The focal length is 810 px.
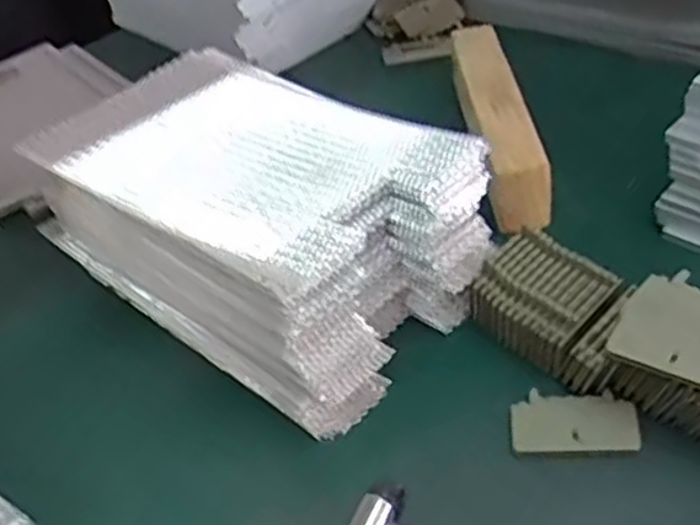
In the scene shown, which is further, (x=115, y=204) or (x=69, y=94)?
(x=69, y=94)

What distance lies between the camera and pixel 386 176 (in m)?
0.585

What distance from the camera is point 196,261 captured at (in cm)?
56.9

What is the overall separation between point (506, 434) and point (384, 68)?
57.9 cm

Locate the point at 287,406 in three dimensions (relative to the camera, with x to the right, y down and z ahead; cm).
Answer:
(-4.6, 10.7, 59.6)

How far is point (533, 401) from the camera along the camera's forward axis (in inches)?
22.49

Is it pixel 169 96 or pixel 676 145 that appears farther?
pixel 169 96

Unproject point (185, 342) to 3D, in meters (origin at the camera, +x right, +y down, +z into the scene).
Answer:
(-0.134, 0.066, 0.665)

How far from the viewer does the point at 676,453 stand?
52.6 cm

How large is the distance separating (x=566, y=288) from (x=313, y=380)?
200 millimetres

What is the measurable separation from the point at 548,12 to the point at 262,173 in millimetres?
516

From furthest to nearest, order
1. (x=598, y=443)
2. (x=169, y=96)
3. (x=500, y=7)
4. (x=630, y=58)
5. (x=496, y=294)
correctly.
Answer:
1. (x=500, y=7)
2. (x=630, y=58)
3. (x=169, y=96)
4. (x=496, y=294)
5. (x=598, y=443)

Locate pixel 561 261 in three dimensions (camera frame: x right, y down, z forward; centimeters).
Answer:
(16.1, -0.1, 61.5)

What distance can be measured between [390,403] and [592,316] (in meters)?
0.160

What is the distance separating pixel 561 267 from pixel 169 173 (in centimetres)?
30.6

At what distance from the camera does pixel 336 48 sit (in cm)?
103.0

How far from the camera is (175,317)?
0.653 m

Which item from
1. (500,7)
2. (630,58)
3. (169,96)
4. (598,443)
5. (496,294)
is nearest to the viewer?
(598,443)

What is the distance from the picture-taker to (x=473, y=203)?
608 millimetres

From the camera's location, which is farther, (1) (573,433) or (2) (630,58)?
(2) (630,58)

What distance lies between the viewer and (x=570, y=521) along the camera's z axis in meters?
0.499

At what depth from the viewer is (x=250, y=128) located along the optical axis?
2.181 feet

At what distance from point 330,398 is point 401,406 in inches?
2.49
